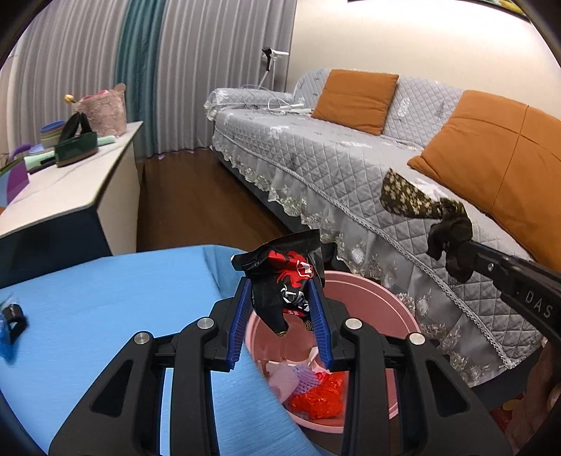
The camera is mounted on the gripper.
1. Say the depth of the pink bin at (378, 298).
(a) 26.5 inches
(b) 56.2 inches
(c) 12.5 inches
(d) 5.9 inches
c
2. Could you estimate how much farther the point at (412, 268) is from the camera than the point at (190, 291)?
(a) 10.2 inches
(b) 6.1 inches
b
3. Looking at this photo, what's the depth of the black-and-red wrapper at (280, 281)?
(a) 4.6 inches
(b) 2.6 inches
a
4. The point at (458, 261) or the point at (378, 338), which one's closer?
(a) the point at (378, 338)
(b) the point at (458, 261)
a
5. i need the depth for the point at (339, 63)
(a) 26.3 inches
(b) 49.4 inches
b
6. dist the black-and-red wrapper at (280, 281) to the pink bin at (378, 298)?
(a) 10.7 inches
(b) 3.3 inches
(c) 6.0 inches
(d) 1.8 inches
a
